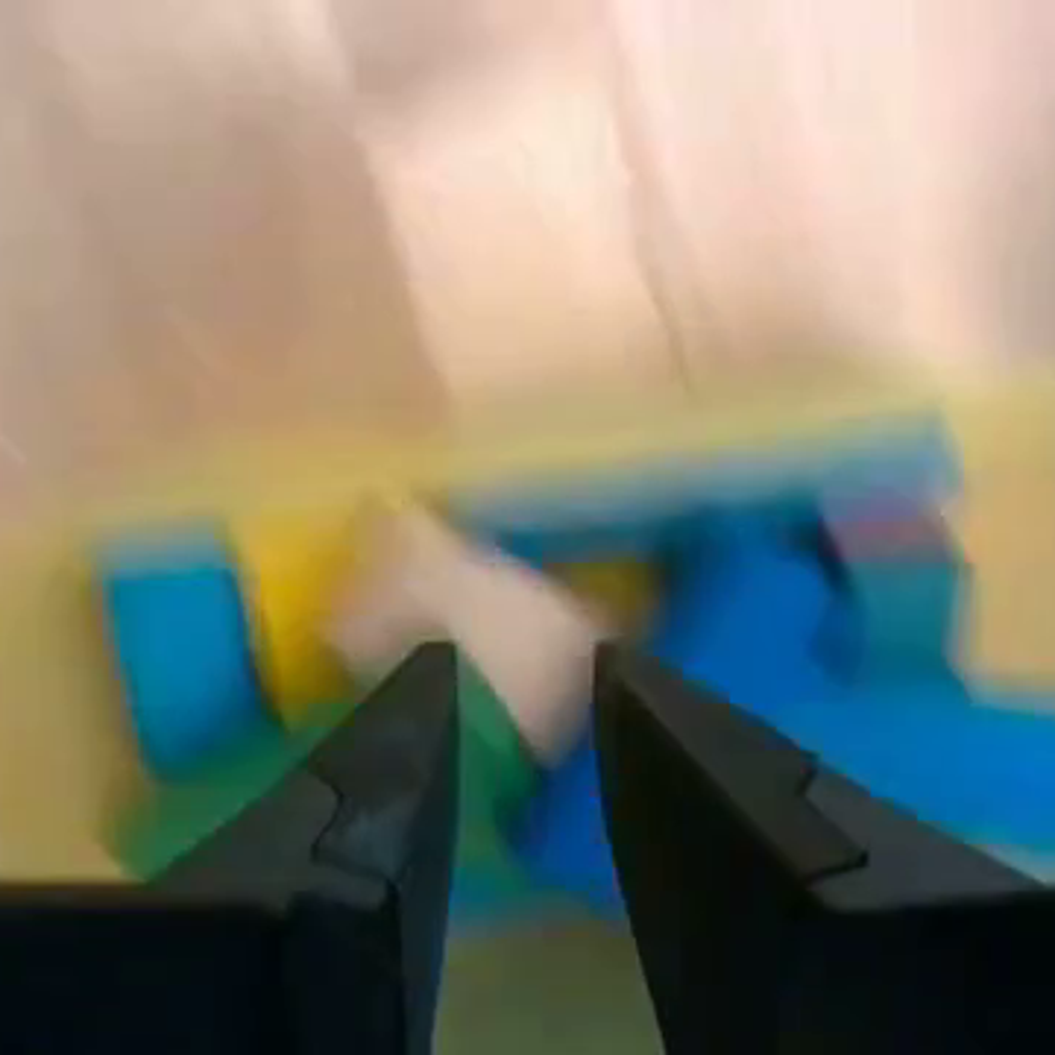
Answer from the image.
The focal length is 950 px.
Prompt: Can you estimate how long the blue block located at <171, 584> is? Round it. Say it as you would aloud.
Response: Four centimetres.

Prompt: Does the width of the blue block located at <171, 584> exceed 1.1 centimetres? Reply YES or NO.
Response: YES.

